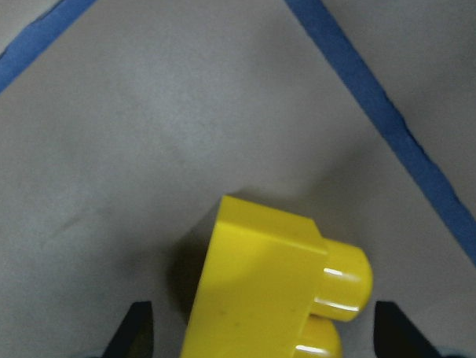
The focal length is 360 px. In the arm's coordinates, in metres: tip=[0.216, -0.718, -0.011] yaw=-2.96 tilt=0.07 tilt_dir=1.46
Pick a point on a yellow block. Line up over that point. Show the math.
Yellow block: pixel (266, 292)
Where the gripper would land: (265, 307)
Error right in the picture: about -0.001 m
Error up in the picture: about 0.028 m
Picture right, in the arm's axes = (cos(yaw), sin(yaw)) = (cos(-2.96), sin(-2.96)) = (-0.984, -0.181)
Picture up, in the arm's axes = (-sin(yaw), cos(yaw)) = (0.181, -0.984)
Move = error right * picture right + error up * picture up = -0.001 * (-0.984, -0.181) + 0.028 * (0.181, -0.984) = (0.006, -0.027) m
Target = tip + move = (0.216, -0.718) + (0.006, -0.027) = (0.222, -0.745) m
Distance to move = sqrt(0.006^2 + (-0.027)^2) = 0.028 m
Already lined up (within 0.02 m)? 0.028 >= 0.02, so no
